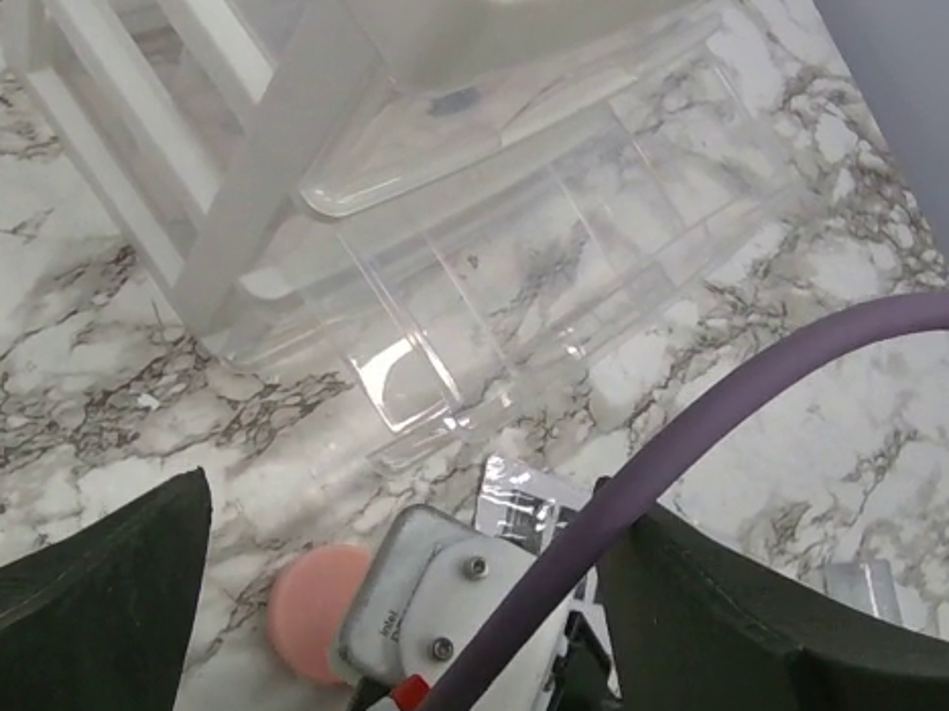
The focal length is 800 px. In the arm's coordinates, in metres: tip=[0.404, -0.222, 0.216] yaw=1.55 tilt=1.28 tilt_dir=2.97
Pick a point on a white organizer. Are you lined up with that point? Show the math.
White organizer: pixel (385, 131)
Where the gripper would land if lowered vertically: (192, 605)
Error right in the image ≈ 0.008 m
Error up in the image ≈ 0.107 m
Image right, in the arm's axes = (cos(yaw), sin(yaw)) = (cos(1.55), sin(1.55)) = (0.021, 1.000)
Image up, in the arm's axes = (-sin(yaw), cos(yaw)) = (-1.000, 0.021)
Move = error right × image right + error up × image up = 0.008 × (0.021, 1.000) + 0.107 × (-1.000, 0.021) = (-0.107, 0.010) m
Goal = tip + move = (0.404, -0.222) + (-0.107, 0.010) = (0.297, -0.212) m
Length of the move = √((-0.107)² + 0.010²) = 0.107 m
Lined up (within 0.02 m)? 0.107 ≥ 0.02, so no
